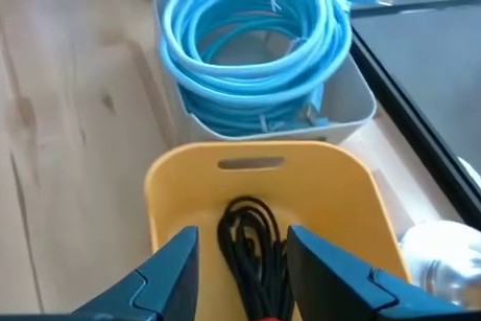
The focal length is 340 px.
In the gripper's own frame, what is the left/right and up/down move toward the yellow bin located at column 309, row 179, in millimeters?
Right 54 millimeters, down 24 millimeters
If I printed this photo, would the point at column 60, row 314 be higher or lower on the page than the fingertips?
Lower
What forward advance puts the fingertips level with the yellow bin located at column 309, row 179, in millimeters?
132 millimeters
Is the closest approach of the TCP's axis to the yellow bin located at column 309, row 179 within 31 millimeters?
Nope
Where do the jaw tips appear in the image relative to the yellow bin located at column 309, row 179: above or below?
Below
